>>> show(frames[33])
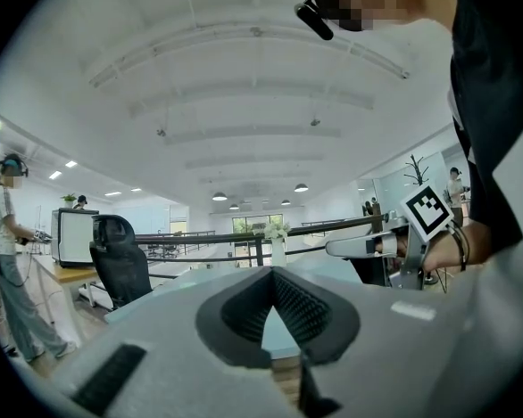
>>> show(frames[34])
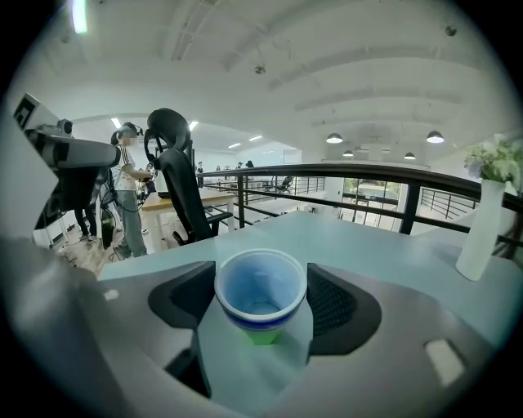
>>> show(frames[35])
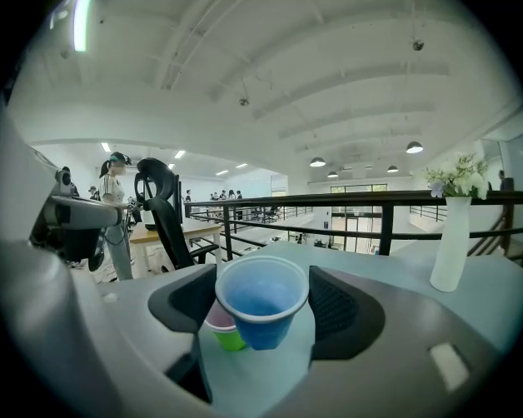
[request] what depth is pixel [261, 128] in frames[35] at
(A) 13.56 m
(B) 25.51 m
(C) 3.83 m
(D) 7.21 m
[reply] C
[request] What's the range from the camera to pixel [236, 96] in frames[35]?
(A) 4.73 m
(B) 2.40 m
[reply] B
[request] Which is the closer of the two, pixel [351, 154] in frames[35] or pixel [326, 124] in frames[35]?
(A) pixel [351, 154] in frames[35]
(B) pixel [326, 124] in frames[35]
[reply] B
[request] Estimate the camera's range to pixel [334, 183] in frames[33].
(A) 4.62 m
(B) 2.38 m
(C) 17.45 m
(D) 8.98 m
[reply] A
